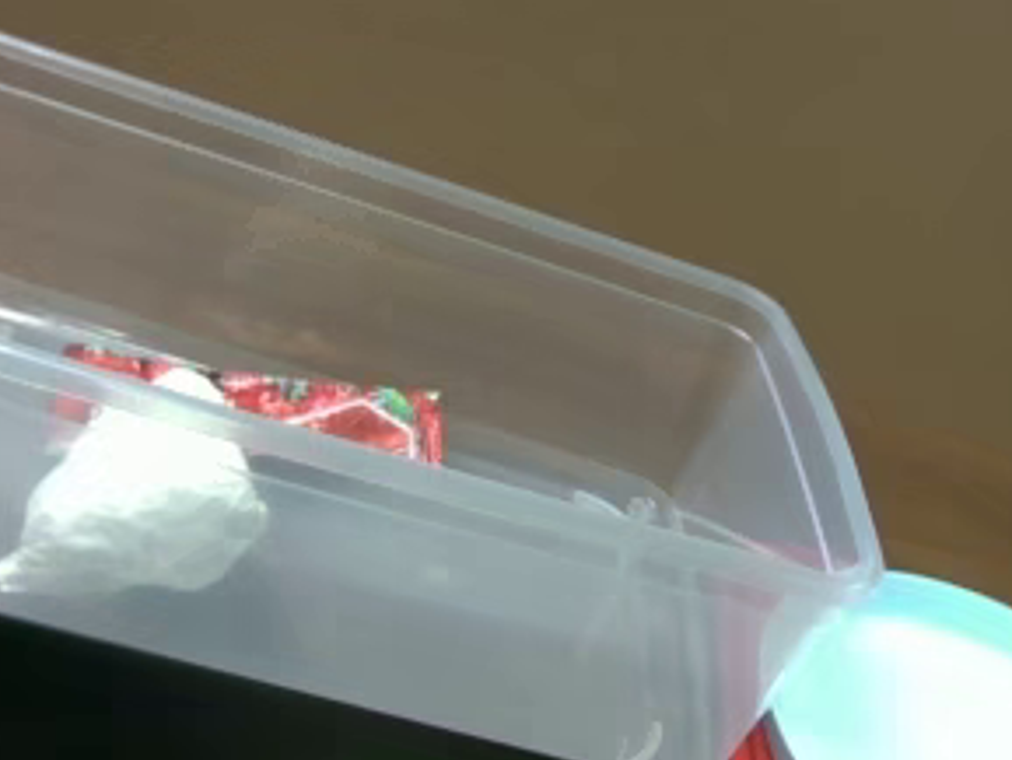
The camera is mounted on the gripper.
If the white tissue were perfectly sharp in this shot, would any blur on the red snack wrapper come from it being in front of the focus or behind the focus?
Behind the focus
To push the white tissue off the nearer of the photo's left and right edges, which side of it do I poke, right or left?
Right
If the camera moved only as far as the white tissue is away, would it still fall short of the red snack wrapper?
Yes
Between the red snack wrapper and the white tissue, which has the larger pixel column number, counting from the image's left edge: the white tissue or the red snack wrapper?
The red snack wrapper
